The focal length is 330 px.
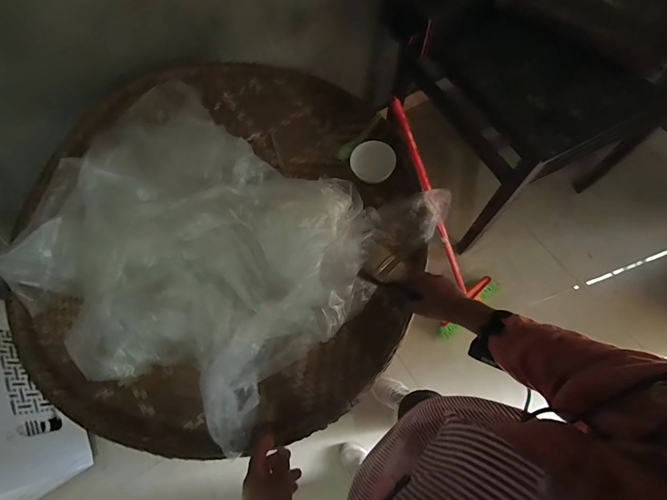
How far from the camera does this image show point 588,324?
1.832 meters

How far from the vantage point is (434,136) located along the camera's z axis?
171.0 centimetres

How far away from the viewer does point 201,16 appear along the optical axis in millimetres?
876

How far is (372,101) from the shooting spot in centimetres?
154.1

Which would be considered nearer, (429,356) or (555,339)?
(555,339)

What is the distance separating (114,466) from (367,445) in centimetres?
92.2

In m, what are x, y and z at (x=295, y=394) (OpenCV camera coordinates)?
(-0.079, 0.297, 0.692)

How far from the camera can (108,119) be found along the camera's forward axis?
838 mm

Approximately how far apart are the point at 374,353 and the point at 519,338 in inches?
12.60

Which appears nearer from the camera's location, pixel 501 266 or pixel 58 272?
pixel 58 272

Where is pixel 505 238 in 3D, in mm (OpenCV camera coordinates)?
(918, -60, 1776)

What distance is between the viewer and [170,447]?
623 mm

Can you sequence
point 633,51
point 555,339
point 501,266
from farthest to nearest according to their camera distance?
point 501,266 > point 633,51 > point 555,339

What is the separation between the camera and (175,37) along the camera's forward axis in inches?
34.55

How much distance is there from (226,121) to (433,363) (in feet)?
3.824

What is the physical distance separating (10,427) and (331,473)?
1006 millimetres

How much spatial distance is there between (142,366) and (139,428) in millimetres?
115

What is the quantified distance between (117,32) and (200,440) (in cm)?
94.8

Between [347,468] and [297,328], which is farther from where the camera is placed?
[347,468]

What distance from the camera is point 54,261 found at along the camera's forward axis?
27.56 inches

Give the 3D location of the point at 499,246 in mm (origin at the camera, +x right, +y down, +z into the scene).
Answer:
(904, -21, 1816)

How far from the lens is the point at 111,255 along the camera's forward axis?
2.370 feet

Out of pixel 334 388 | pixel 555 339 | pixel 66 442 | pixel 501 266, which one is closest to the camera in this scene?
pixel 555 339
